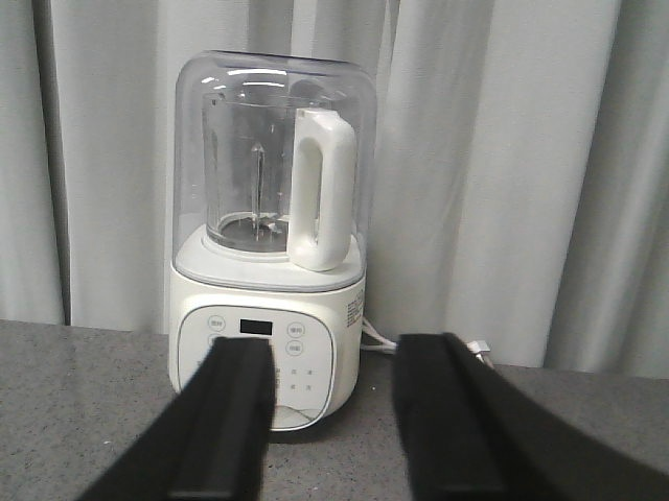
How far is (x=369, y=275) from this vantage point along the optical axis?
2.149 ft

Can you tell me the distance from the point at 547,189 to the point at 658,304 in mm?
238

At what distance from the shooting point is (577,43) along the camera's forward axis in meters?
0.561

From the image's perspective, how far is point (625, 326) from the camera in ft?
2.241

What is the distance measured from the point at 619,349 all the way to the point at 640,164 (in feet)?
0.831

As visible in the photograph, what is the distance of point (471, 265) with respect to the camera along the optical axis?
0.655m

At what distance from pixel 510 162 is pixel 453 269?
15.0 cm

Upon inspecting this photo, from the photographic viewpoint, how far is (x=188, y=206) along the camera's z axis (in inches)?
21.45

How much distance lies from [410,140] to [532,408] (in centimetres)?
53.9

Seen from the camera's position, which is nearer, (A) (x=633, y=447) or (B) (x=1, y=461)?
(B) (x=1, y=461)

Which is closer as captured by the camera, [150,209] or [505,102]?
[505,102]

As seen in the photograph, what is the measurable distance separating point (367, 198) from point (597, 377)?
1.311ft

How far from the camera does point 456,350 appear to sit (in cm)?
10.1

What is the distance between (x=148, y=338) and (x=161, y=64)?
1.135ft

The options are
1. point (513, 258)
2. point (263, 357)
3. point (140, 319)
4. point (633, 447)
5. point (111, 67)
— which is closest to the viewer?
point (263, 357)

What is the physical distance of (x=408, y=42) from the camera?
0.564 m

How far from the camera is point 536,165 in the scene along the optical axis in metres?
0.609

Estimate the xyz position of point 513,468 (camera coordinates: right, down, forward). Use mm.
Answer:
(24, 31, 69)

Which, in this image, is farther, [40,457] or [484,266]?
[484,266]

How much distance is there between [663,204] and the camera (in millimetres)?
627

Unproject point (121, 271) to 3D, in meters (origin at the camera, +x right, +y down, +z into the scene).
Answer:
(-0.273, 0.048, 0.669)

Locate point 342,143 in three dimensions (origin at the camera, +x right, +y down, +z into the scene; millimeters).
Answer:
(7, -79, 447)

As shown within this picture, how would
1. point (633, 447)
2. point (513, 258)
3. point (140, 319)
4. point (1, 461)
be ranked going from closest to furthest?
1. point (1, 461)
2. point (633, 447)
3. point (513, 258)
4. point (140, 319)
